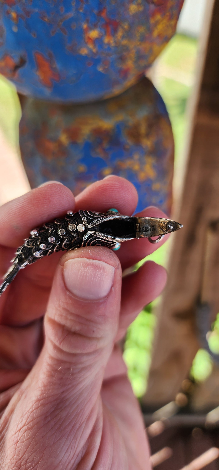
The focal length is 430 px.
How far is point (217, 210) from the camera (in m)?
0.432
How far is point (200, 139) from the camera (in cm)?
39.2
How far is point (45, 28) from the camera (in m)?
0.296
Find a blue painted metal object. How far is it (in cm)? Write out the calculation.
Pixel: (102, 143)
Edges: (19, 134), (173, 148)
Span in the image = sqrt((173 - 19)^2 + (148 - 134)^2) = 155 px
True span: about 14.0 cm
Depth = focal length * true span / span in the image = 430 * 14.0 / 155 = 38.8 cm
